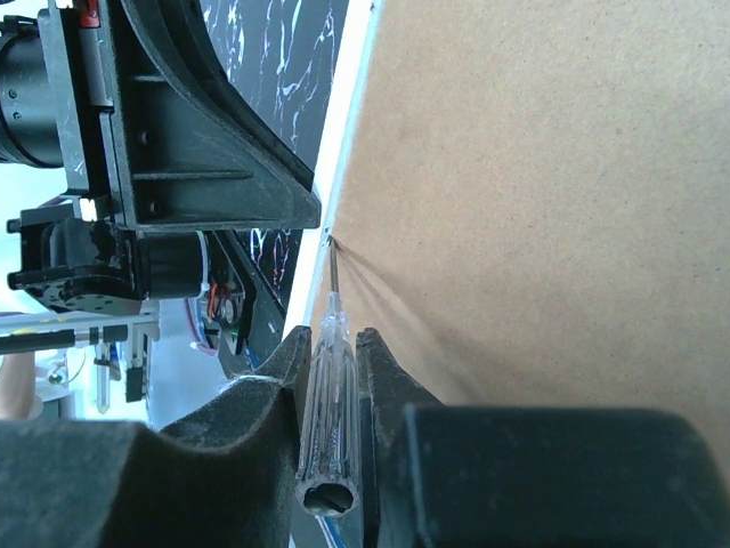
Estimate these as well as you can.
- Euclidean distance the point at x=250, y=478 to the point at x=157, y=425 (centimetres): 88.6
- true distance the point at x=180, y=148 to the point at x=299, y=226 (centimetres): 6.0
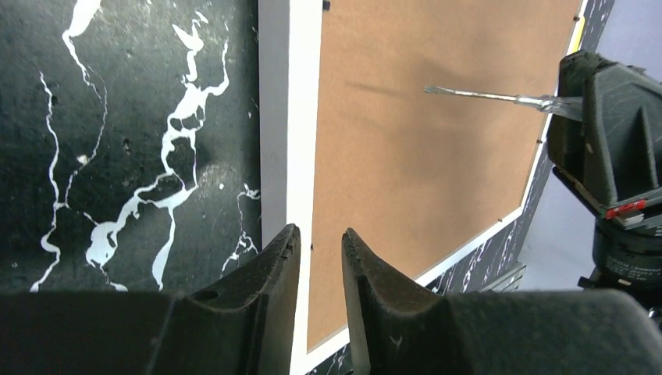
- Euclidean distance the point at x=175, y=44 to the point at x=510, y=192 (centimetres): 43.8
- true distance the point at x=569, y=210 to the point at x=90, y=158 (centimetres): 82.7
